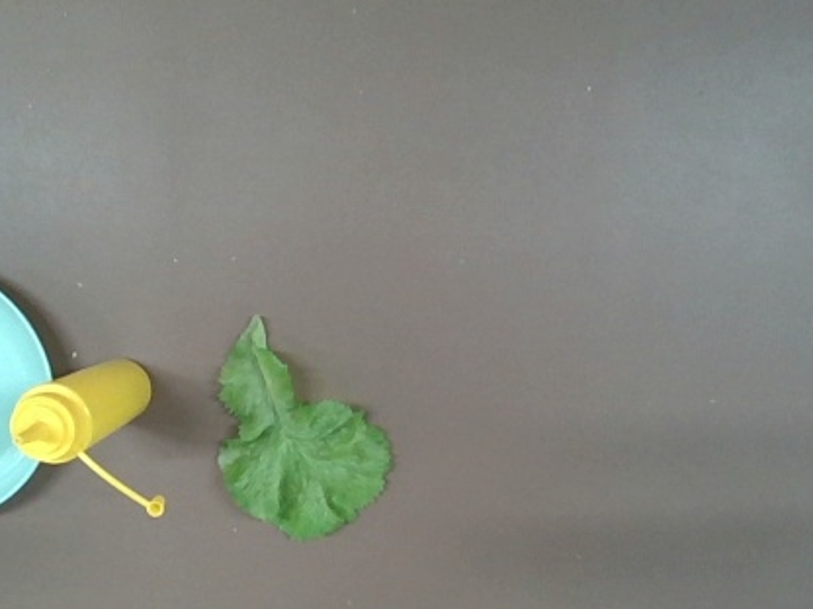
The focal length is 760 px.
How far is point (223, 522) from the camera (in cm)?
59.2
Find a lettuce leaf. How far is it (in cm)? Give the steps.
Location: (301, 457)
Endpoints: (219, 383), (358, 512)
Apparent size = sqrt((358 - 219)^2 + (512 - 383)^2) = 190 px
Physical size: about 14.4 cm
Distance from the camera = focal length * physical size / apparent size = 760 * 14.4 / 190 = 57.6 cm
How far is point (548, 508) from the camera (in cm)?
57.9
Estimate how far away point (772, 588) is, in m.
0.58
